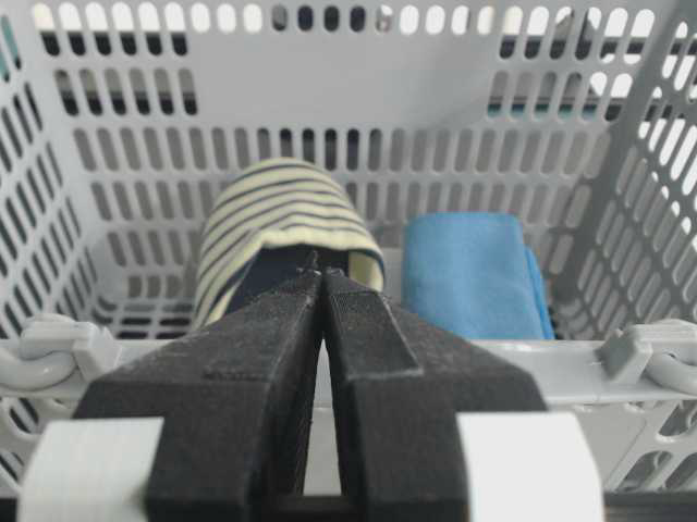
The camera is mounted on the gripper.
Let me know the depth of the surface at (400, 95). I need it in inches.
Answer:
16.9 inches.
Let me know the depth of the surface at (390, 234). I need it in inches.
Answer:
20.0 inches.
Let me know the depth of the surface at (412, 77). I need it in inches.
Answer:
16.6 inches.
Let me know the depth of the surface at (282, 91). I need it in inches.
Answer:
16.7 inches.
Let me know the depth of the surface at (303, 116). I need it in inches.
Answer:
17.2 inches.
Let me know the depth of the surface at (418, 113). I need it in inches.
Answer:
17.3 inches.
